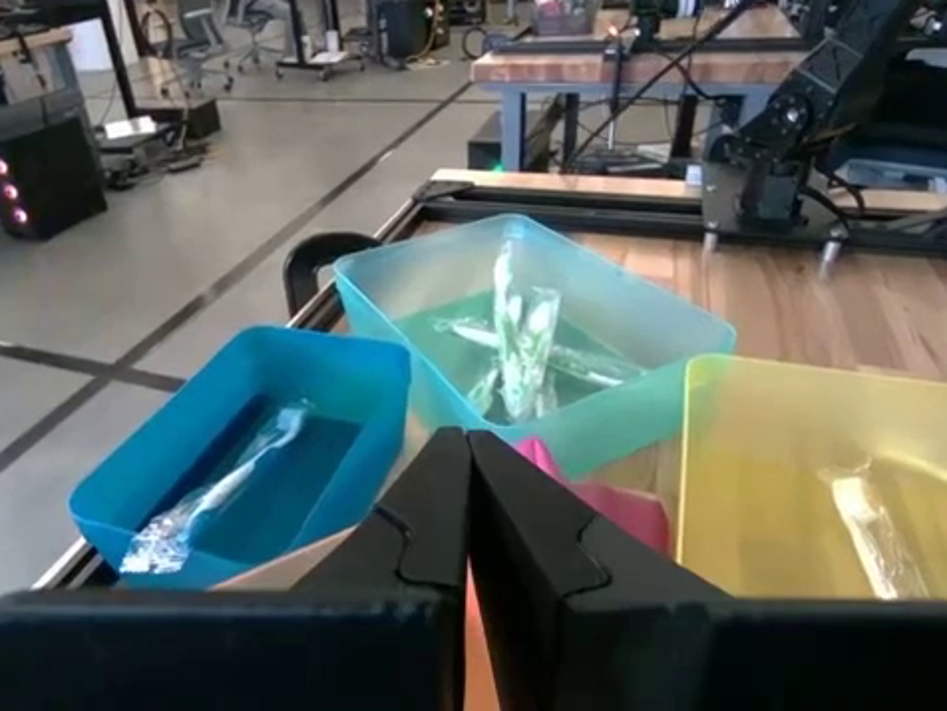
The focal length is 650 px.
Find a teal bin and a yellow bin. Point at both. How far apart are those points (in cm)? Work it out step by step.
Teal bin: pixel (416, 283), depth: about 56.8 cm
Yellow bin: pixel (860, 474), depth: about 36.4 cm
Gap in the image plane: about 28.3 cm
Depth gap = 56.8 - 36.4 = 20.4 cm
Total distance = sqrt(gap in the image plane^2 + depth gap^2) = sqrt(28.3^2 + 20.4^2) = 34.9 cm
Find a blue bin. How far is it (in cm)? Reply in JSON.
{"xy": [279, 365], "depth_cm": 45.7}
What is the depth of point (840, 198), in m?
0.64
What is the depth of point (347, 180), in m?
3.61
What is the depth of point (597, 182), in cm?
82.9
